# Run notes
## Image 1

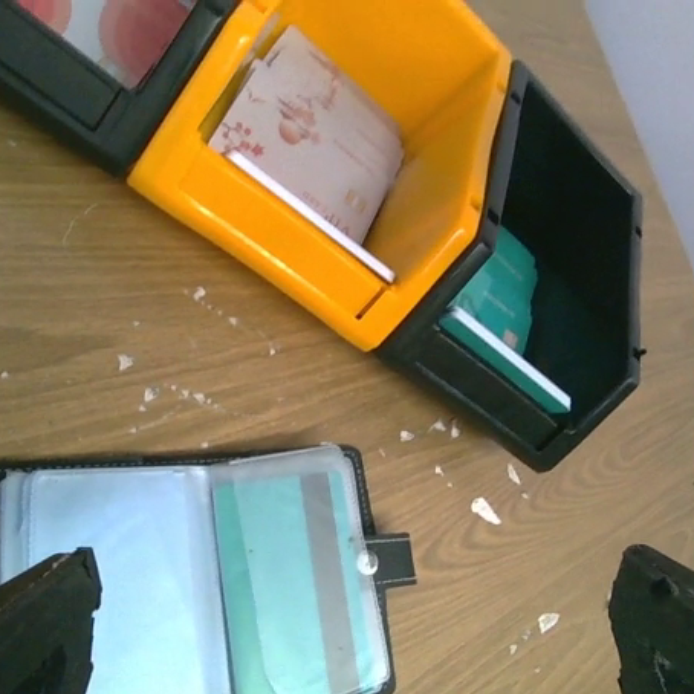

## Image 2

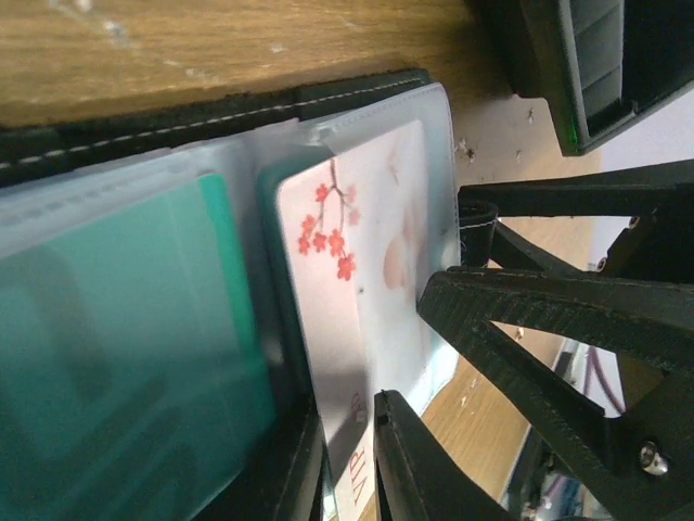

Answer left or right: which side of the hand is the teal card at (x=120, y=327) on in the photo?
left

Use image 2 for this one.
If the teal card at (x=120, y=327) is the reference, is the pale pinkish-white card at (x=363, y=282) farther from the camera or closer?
farther

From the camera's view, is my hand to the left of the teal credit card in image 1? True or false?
False.

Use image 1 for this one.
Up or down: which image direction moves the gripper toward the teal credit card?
down

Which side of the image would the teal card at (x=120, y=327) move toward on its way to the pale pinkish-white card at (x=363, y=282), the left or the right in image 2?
right

